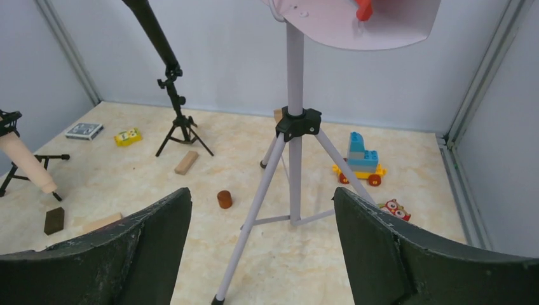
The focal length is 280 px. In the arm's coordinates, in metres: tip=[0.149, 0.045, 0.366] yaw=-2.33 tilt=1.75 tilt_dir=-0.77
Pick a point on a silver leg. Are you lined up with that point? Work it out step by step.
Silver leg: at (279, 142)
Where the gripper would land if it went straight down: below the image
Offset right in the image ≈ 0.011 m
Offset up in the image ≈ 0.185 m
Image right, in the arm's axes = (cos(yaw), sin(yaw)) = (cos(-2.33), sin(-2.33)) = (-0.688, -0.725)
Image up, in the arm's axes = (-sin(yaw), cos(yaw)) = (0.725, -0.688)
Move = offset right × image right + offset up × image up = 0.011 × (-0.688, -0.725) + 0.185 × (0.725, -0.688) = (0.127, -0.135) m
New position = tip + move = (0.149, 0.045) + (0.127, -0.135) = (0.276, -0.090) m
Length of the move = √(0.127² + (-0.135)²) = 0.185 m
Lined up (within 0.02 m)? 0.185 ≥ 0.02, so no
